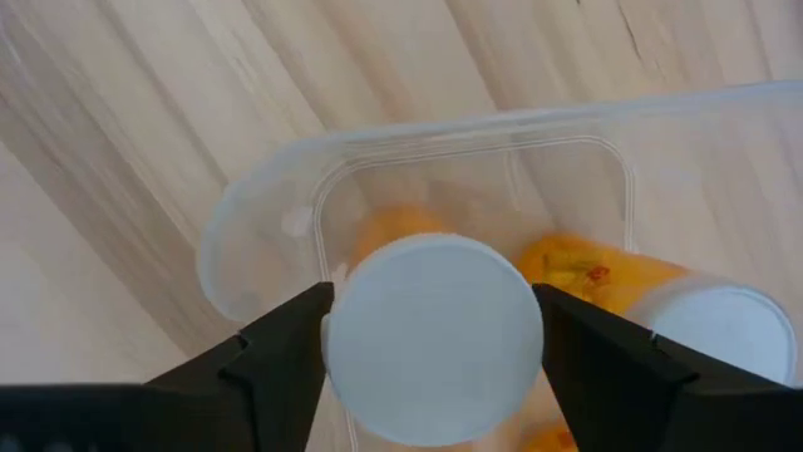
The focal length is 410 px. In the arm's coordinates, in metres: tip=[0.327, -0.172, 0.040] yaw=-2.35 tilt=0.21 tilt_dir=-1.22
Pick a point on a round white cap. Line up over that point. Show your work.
Round white cap: pixel (432, 339)
Going straight down, the gripper lands at: (437, 298)
Gap right in the picture: about -0.005 m
Gap up in the picture: about -0.001 m
Picture right, in the arm's axes = (cos(yaw), sin(yaw)) = (cos(-2.35), sin(-2.35)) = (-0.703, -0.711)
Picture up, in the arm's axes = (-sin(yaw), cos(yaw)) = (0.711, -0.703)
Move = gap right * picture right + gap up * picture up = -0.005 * (-0.703, -0.711) + (-0.001) * (0.711, -0.703) = (0.003, 0.004) m
New position = tip + move = (0.327, -0.172) + (0.003, 0.004) = (0.330, -0.168) m
Length of the move = sqrt(0.003^2 + 0.004^2) = 0.005 m
Lined up before moving (within 0.02 m)? 0.005 < 0.02, so yes
